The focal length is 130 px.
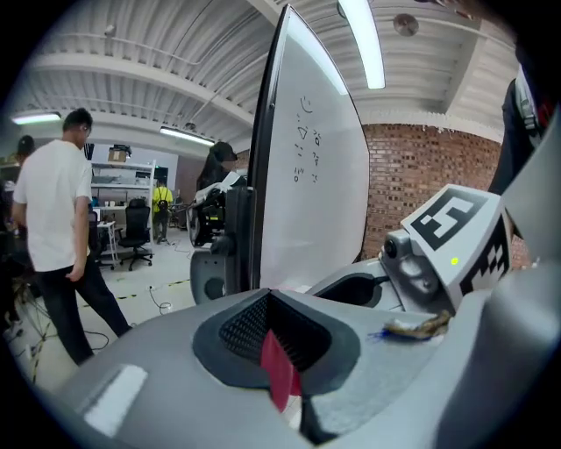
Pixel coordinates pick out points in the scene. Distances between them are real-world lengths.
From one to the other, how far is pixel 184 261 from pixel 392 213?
10.710 feet

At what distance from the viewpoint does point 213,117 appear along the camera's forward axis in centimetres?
197.4

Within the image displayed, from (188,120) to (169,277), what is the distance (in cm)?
284.8

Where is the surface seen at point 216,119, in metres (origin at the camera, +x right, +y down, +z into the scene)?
(-1.290, -2.022, 2.076)

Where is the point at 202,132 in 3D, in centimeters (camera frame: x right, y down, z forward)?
(-185.2, -208.7, 248.0)

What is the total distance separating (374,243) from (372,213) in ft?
1.237

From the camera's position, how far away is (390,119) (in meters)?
1.259

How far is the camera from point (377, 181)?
146.9 centimetres

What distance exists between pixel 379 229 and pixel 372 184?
57.9 cm

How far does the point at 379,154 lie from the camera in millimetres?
1419

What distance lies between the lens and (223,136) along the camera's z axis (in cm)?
272.2

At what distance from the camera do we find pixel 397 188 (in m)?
1.332

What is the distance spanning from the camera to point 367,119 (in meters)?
1.433

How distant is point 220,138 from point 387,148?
347.8cm

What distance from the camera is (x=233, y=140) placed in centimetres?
294.7

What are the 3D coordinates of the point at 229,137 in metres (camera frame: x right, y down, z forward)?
(-1.301, -2.080, 2.796)

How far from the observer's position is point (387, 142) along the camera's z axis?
134.4 centimetres

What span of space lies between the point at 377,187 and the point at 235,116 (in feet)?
8.046
